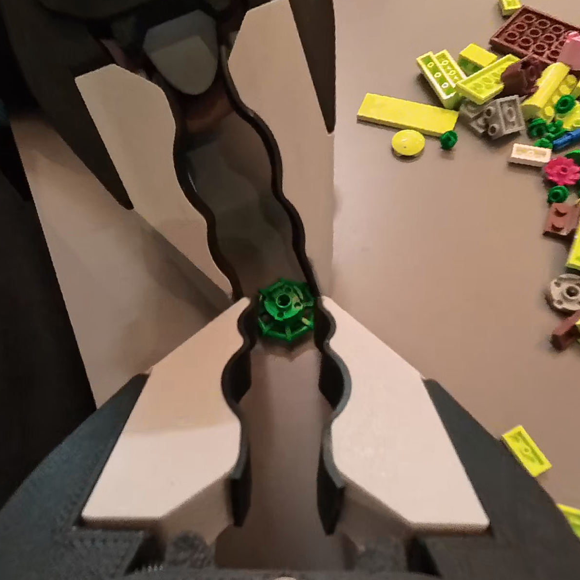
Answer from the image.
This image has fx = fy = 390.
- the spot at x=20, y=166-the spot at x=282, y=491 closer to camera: the spot at x=282, y=491
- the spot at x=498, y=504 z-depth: 0.062 metres
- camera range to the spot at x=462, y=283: 0.168 metres
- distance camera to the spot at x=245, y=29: 0.130 metres
